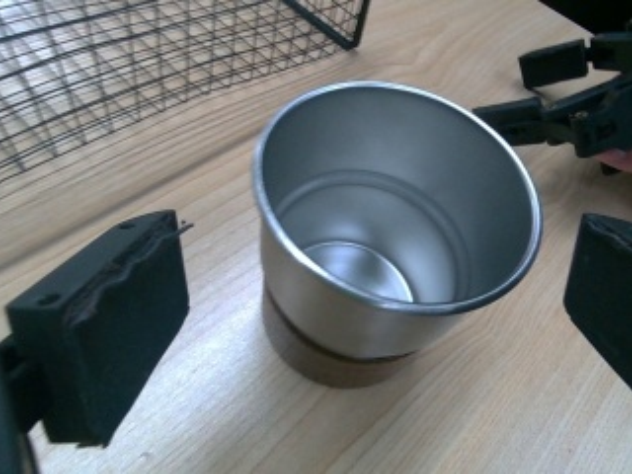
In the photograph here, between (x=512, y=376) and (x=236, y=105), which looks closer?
(x=512, y=376)

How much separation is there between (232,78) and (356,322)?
0.195 m

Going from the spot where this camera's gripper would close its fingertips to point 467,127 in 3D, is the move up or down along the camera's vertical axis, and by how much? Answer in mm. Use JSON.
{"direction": "up", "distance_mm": 37}

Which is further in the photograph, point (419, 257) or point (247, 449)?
point (419, 257)

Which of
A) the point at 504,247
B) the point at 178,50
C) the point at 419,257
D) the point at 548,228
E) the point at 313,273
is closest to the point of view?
the point at 313,273

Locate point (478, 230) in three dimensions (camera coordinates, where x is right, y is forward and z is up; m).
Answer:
(0.055, 0.140, 0.002)

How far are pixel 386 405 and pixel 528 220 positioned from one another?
0.294ft

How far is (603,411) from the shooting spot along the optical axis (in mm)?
168

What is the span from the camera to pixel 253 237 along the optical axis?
0.195 m

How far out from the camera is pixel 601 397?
0.561 ft

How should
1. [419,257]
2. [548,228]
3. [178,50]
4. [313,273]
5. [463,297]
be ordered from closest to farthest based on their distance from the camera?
1. [313,273]
2. [463,297]
3. [419,257]
4. [548,228]
5. [178,50]

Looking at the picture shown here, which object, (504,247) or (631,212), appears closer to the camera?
(504,247)

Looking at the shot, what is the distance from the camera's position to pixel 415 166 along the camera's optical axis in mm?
154

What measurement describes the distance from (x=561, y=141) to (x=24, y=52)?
0.284 meters

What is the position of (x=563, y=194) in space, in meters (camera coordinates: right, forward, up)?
(0.144, 0.237, 0.025)

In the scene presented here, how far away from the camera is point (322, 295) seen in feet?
0.323

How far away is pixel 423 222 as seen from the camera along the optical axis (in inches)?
6.47

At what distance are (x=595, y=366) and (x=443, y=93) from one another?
7.26 inches

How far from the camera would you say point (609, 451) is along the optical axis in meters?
0.159

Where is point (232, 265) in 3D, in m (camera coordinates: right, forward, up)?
(-0.035, 0.186, -0.012)

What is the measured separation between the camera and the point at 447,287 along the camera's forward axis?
15.9 centimetres

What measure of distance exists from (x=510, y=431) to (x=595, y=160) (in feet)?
0.620

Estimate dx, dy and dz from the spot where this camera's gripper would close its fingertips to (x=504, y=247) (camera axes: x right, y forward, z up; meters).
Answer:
(0.037, 0.012, -0.001)

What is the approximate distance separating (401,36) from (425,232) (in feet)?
0.658

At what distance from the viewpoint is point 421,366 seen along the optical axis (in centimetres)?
17.1

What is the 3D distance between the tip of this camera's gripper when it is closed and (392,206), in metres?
0.061

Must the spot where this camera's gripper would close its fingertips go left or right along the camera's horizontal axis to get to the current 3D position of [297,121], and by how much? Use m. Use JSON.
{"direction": "left", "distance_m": 0.024}
